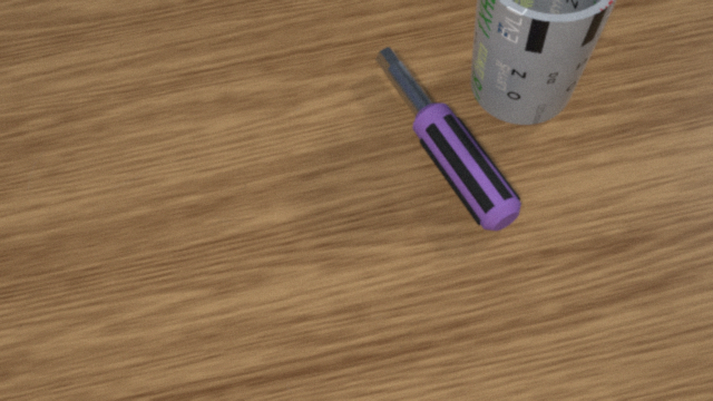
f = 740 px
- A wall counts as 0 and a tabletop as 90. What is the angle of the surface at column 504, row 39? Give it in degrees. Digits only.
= 3
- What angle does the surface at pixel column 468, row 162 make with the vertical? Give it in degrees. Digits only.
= 83
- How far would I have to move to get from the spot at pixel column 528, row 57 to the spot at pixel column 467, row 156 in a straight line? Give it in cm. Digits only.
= 4
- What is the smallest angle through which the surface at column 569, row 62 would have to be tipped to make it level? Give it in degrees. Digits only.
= 87
